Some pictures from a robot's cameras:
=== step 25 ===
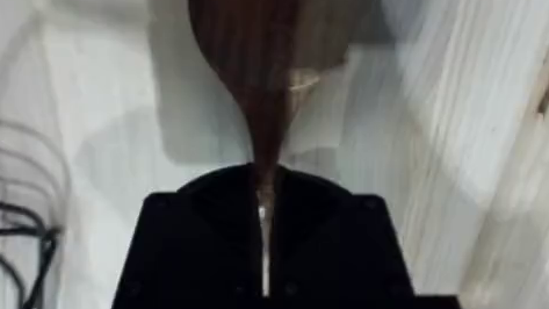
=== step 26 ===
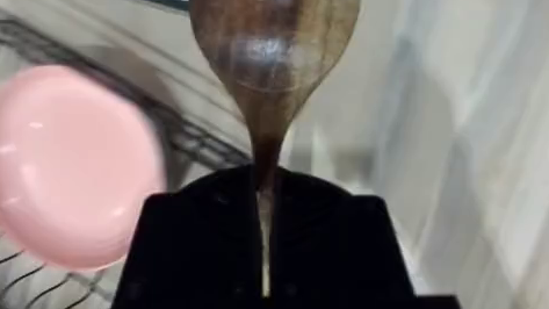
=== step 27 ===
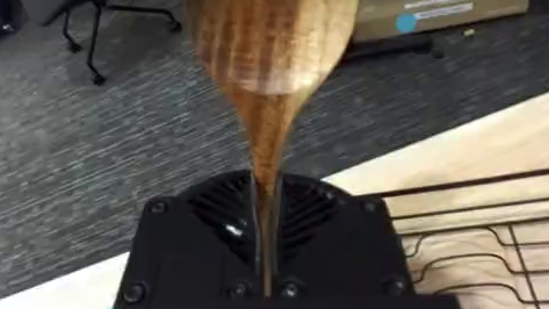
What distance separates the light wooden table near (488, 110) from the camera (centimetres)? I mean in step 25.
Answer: Close to 21.0 centimetres.
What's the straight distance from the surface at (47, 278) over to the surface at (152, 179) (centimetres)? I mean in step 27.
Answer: roughly 57.0 centimetres
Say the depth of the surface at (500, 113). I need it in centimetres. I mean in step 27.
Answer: Roughly 54.3 centimetres from the viewpoint.
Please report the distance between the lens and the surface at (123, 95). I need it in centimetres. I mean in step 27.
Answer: Approximately 222.8 centimetres.
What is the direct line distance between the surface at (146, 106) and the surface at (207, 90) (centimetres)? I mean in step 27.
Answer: Roughly 33.5 centimetres.
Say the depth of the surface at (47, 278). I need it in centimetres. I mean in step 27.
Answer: I'd estimate 170.9 centimetres.
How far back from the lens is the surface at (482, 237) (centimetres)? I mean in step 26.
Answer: Somewhere near 36.4 centimetres.
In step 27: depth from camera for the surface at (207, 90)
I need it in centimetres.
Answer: Depth: 204.7 centimetres.
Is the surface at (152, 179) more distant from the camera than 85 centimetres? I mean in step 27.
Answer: yes
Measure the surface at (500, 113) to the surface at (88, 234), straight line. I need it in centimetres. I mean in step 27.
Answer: approx 167.7 centimetres
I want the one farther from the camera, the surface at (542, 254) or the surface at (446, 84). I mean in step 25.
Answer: That's the surface at (542, 254).
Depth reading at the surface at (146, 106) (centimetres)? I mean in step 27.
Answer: That's 212.3 centimetres.
